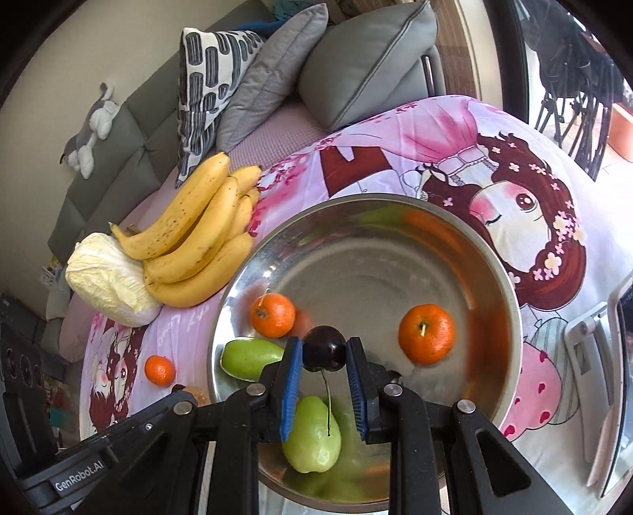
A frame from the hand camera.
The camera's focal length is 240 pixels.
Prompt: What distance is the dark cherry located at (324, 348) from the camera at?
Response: 11.7 cm

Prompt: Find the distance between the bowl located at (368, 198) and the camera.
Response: 18.2 cm

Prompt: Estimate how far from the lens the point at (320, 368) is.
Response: 12.1 cm

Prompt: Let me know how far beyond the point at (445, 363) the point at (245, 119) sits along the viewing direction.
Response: 27.3 cm

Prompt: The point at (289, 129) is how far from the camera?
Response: 39.9 cm

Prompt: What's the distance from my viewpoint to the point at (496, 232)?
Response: 15.0 cm

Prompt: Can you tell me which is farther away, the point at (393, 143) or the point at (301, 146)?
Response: the point at (301, 146)

